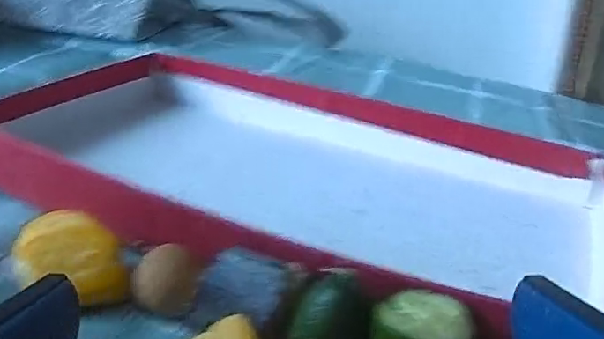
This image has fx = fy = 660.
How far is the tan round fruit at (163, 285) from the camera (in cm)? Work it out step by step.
Actual span ≈ 2.7 cm
Opposite edges: (156, 314), (174, 244)
Span in the image = √((174 − 156)² + (314 − 244)²) = 72 px
Depth = focal length × actual span / span in the image = 660 × 2.7 / 72 = 24.8 cm
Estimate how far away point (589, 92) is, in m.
0.693
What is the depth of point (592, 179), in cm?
36.9
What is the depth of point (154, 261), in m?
0.235
